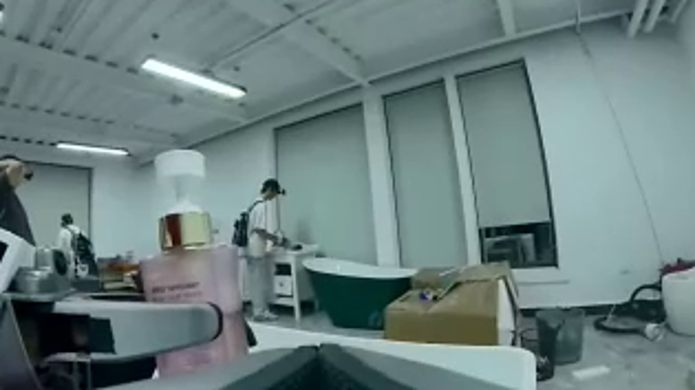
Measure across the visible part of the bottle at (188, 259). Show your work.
Actual span ≈ 6.8 cm
Edges: (140, 268), (238, 251)
Apparent span = √((238 − 140)² + (268 − 251)²) = 99 px
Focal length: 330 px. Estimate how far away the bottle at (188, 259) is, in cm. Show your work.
Distance = focal length × actual span ÷ apparent span = 330 × 6.8 ÷ 99 = 22.7 cm
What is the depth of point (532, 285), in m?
2.87
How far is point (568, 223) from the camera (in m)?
2.72
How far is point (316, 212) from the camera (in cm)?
438.4
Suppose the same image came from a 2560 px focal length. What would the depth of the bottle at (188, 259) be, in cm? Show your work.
Distance = focal length × actual span ÷ apparent span = 2560 × 6.8 ÷ 99 = 175.8 cm
